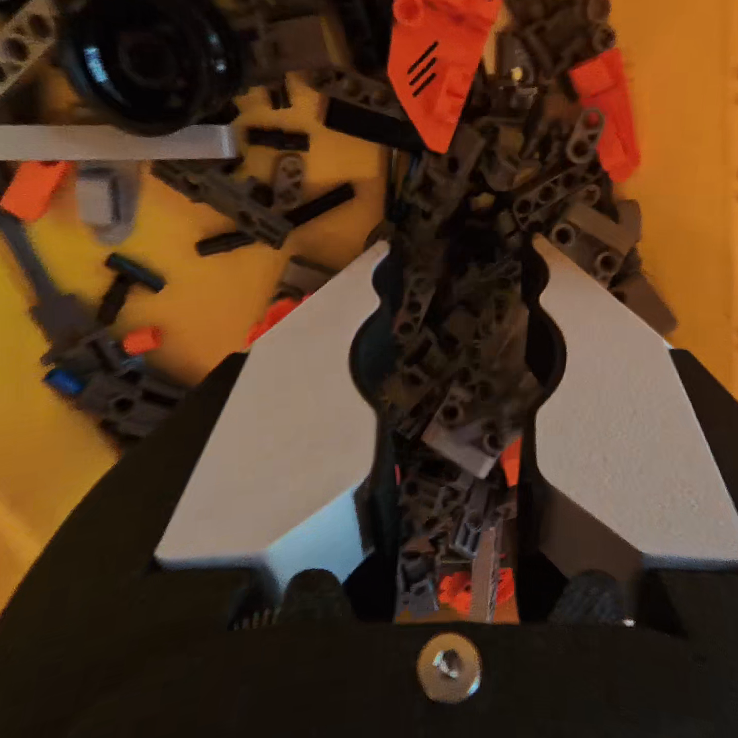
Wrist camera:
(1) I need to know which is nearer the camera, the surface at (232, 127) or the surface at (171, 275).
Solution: The surface at (232, 127).
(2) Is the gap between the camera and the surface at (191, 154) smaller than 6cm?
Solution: No.
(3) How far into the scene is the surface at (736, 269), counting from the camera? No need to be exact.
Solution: 12cm.
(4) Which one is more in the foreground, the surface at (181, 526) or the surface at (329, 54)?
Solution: The surface at (181, 526).
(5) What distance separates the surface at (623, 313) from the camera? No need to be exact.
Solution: 9cm.
